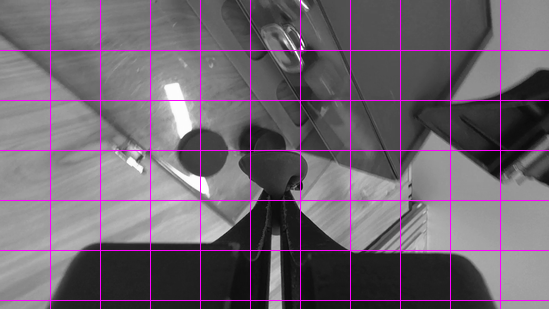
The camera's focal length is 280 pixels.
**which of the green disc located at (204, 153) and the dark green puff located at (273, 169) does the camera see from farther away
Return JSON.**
{"answer": "green disc"}

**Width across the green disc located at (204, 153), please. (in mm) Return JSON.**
{"answer_mm": 52}

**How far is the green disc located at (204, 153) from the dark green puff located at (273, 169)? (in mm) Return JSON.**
{"answer_mm": 187}

